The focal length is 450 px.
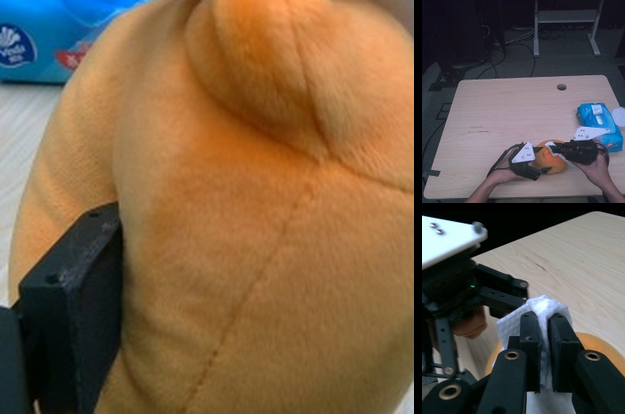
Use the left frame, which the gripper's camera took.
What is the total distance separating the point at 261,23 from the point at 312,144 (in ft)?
0.063

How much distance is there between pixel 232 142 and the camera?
7.0 cm

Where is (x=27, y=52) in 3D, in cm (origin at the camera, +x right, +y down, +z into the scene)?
(-11.5, -10.0, 29.4)

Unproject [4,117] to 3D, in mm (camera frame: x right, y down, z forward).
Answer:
(-129, -58, 295)

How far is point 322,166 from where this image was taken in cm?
6.7

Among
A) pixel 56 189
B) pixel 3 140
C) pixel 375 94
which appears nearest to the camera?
pixel 375 94

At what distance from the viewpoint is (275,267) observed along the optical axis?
68mm

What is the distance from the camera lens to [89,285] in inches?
2.78

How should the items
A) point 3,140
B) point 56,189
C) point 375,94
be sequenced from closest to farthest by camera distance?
point 375,94 < point 56,189 < point 3,140

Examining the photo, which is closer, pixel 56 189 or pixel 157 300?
pixel 157 300

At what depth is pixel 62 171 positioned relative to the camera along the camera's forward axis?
9.9 cm

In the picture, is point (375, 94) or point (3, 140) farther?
point (3, 140)

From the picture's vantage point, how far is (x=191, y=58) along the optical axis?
73 mm

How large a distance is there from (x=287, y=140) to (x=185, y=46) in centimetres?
2.5

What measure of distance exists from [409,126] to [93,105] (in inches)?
2.44

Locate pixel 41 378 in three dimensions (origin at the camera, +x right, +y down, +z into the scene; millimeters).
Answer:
(-24, 25, 68)

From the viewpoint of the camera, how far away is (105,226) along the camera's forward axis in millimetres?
82

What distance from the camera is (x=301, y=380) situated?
7.1 cm

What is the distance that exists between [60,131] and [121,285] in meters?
0.039

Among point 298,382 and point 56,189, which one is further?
point 56,189

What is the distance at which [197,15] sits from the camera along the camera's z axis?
7.2cm

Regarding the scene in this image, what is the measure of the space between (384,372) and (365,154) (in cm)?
3.7
